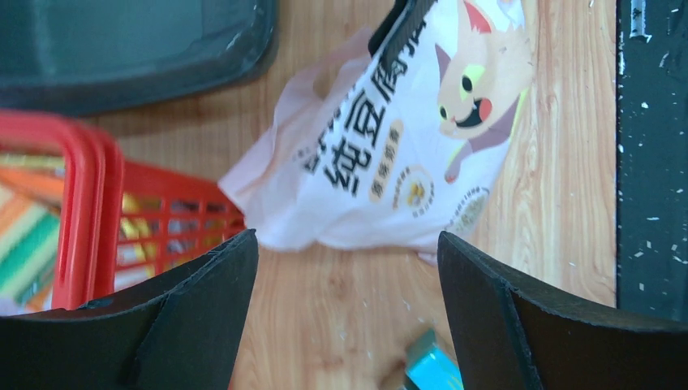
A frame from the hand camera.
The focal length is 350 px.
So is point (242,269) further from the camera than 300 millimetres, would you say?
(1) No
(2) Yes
1
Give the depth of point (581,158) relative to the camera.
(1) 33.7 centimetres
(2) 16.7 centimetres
1
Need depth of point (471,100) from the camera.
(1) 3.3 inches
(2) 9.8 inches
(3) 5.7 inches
2
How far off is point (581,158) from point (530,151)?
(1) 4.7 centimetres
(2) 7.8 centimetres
1
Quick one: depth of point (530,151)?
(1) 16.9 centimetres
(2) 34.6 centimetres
2
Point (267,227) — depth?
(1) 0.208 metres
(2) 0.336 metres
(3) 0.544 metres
1
